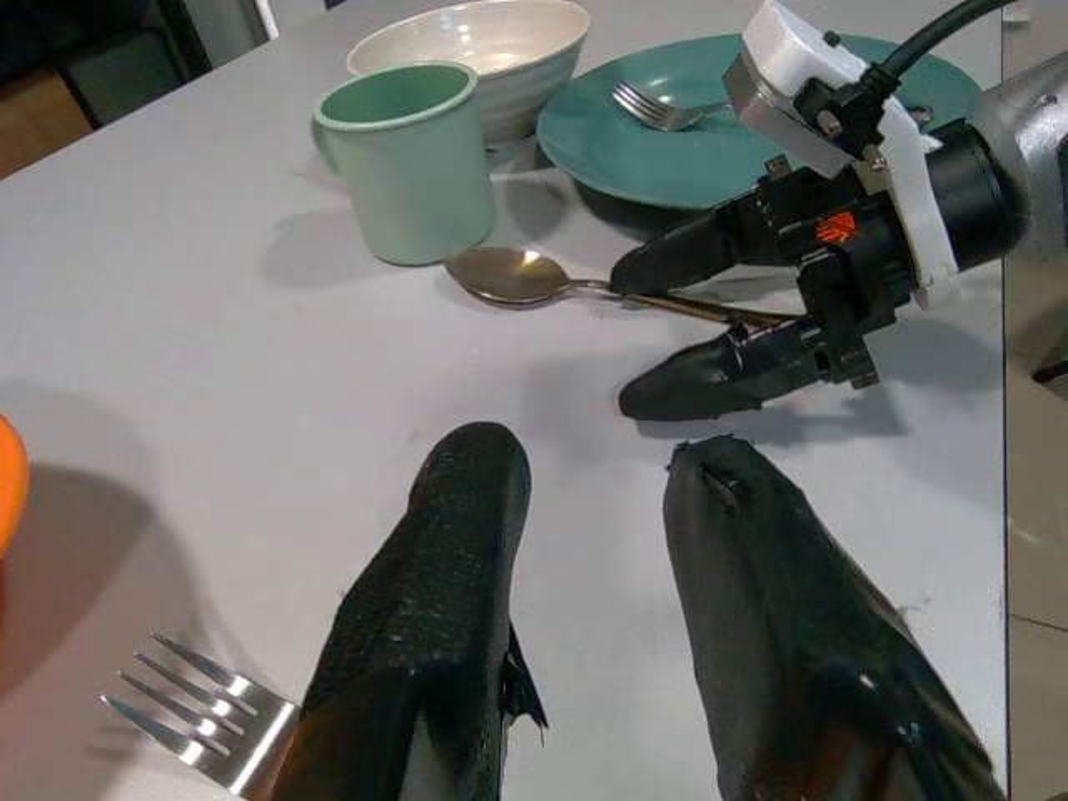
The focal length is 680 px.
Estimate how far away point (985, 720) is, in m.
0.175
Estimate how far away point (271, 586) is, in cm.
23.5
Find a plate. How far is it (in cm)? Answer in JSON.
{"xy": [695, 167], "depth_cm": 39.0}
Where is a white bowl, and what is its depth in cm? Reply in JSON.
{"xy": [521, 45], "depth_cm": 48.4}
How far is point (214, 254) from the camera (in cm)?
40.6
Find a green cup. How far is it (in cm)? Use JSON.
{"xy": [397, 134], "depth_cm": 30.9}
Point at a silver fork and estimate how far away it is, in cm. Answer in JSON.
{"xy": [239, 726], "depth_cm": 19.7}
